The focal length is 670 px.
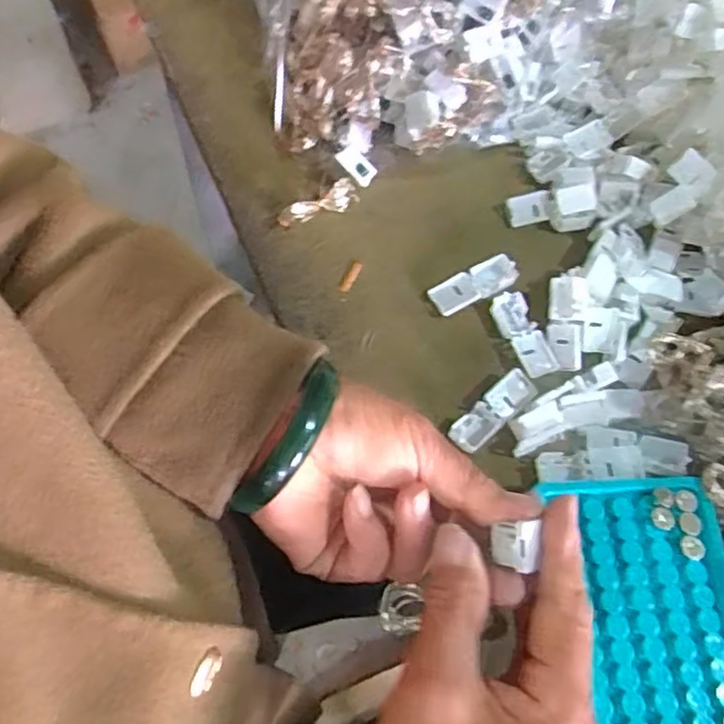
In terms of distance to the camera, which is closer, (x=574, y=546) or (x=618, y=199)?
(x=574, y=546)

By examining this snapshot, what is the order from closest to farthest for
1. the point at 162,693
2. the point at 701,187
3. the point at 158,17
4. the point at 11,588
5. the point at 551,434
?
the point at 11,588 < the point at 162,693 < the point at 551,434 < the point at 701,187 < the point at 158,17

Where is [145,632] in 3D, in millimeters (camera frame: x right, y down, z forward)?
(-66, 83, 206)

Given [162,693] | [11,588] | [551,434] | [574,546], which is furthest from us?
[551,434]

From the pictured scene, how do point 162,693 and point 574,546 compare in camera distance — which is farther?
point 574,546

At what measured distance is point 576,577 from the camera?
248 mm

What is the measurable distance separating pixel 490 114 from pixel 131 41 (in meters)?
1.109

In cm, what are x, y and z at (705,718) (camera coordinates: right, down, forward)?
(16.0, 16.6, 31.2)

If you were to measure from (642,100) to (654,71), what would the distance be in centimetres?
1.9

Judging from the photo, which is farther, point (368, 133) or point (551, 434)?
point (368, 133)

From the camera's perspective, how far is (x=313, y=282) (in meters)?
0.412

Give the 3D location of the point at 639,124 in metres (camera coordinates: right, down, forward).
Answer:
(0.185, -0.158, 0.447)

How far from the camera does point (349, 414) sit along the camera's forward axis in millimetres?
261

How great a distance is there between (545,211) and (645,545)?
214 mm

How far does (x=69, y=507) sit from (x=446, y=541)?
5.25 inches

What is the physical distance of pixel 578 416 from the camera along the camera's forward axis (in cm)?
37.1

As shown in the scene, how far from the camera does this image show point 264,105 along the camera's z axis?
468 mm

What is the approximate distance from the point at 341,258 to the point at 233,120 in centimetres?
13.2

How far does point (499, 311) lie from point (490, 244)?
0.172ft

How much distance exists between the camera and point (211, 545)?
0.894 feet

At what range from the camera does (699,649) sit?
0.324 metres

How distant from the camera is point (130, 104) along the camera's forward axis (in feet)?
4.400

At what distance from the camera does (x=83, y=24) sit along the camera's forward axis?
1370 mm
